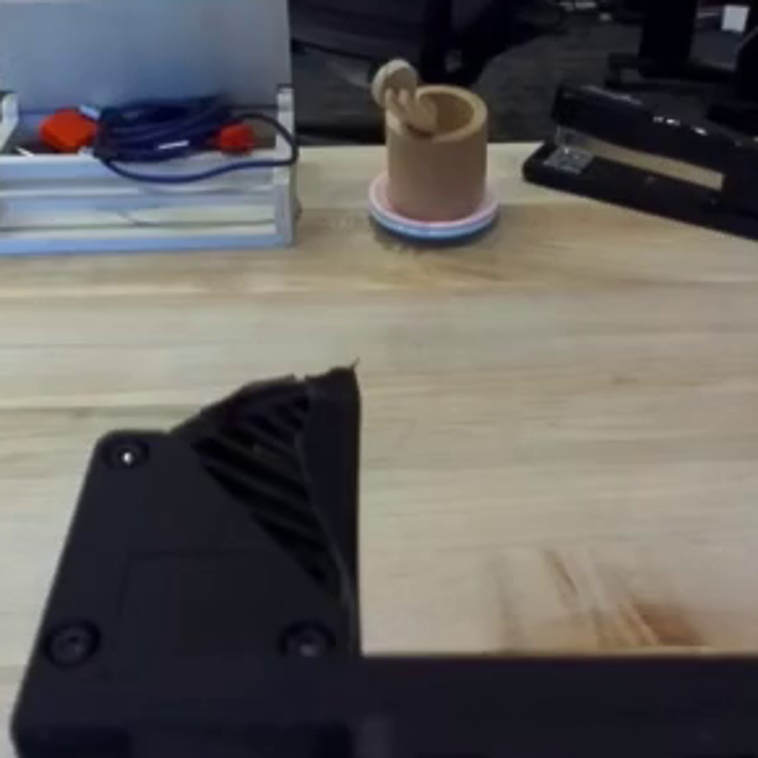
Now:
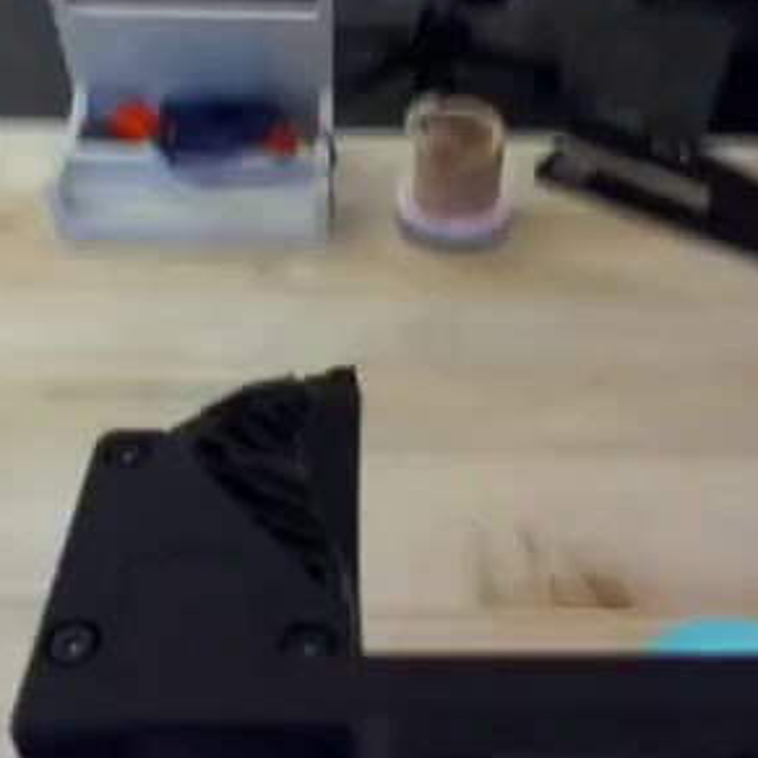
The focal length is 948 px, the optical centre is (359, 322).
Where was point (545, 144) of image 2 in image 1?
[530, 144]
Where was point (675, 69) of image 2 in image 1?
hidden
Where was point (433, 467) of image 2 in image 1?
[430, 482]
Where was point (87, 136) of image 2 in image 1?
[16, 147]
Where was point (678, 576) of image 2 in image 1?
[751, 595]
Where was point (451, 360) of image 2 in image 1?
[444, 364]
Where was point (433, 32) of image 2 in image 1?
hidden
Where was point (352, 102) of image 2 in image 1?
hidden
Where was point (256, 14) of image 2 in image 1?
out of view
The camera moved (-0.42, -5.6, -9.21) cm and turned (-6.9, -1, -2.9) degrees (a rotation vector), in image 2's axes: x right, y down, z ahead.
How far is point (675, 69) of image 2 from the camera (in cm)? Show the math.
In image 1: hidden, so can't triangulate
Estimated depth ≈ 254.6 cm
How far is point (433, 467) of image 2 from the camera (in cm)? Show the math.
In image 1: (430, 482)
Lens distortion: small
Without the rotation = (430, 482) rotated by (6.9, 1, 2.9) degrees = (440, 370)
Parallax in y = 370 − 467 = -97 px
Pixels from centre = 370 − 322 = 48 px
Depth = (focal length × move down − pixels from centre × move ahead) ÷ parallax = (948 × (-5.6) − 48 × (-9.21)) ÷ (-97) = (-5308.8 − (-442.08)) ÷ (-97) = -4866.72 ÷ (-97) = 50.2 cm
